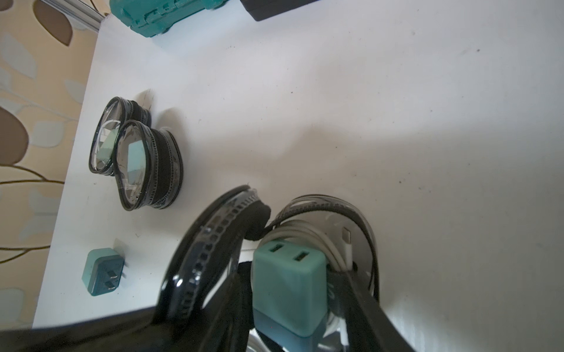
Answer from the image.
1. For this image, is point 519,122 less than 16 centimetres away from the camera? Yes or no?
yes
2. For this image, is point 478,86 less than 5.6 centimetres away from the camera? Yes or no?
no
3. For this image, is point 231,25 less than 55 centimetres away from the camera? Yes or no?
yes
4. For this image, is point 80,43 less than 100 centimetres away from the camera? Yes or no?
yes
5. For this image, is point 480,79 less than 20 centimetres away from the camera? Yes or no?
yes
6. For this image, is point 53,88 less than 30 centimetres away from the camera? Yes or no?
no
